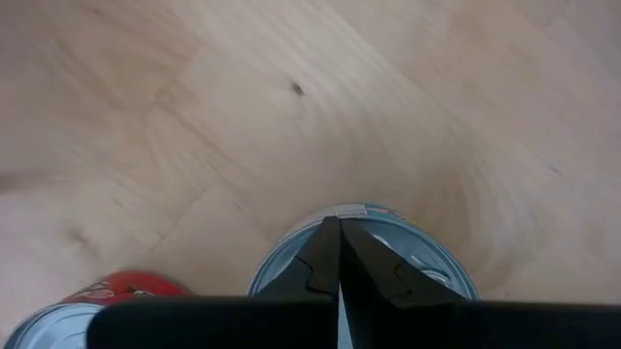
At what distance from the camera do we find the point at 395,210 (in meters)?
0.135

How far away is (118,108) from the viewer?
0.469ft

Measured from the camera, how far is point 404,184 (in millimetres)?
133

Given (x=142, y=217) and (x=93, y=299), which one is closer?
(x=93, y=299)

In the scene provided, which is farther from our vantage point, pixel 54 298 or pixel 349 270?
pixel 54 298

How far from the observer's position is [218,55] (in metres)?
0.135

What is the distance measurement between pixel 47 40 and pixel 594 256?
25.6cm

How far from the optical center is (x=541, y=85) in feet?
0.403

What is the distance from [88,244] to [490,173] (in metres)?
0.188

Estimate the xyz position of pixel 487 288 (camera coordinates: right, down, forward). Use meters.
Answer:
(0.075, 0.048, 0.134)

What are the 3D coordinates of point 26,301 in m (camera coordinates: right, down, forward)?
(-0.144, 0.063, 0.157)

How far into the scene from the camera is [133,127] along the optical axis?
0.143m

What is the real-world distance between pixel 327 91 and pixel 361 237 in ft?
0.226

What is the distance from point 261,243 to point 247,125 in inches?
2.11

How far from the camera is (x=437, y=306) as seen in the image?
42 millimetres

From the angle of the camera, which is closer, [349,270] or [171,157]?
[349,270]

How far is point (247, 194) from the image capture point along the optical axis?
14.1cm
